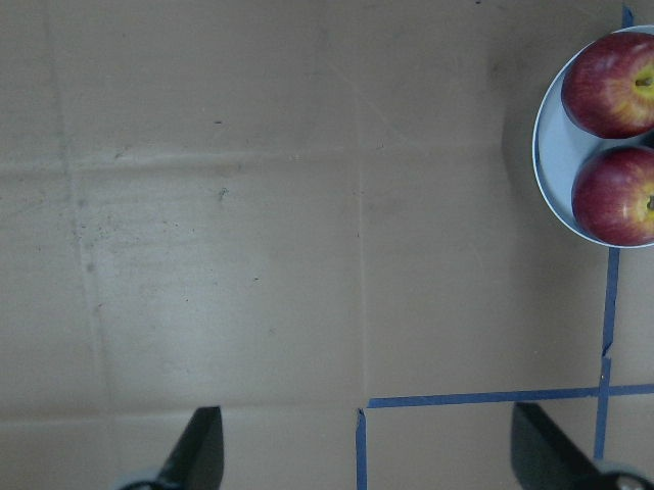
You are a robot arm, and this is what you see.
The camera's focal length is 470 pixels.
Where should a robot be, left or right of the apple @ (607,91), to pull it away from the side edge of the picture it's nearest? -> left
Would the apple survive a crop that discards the right half of the image? -> no
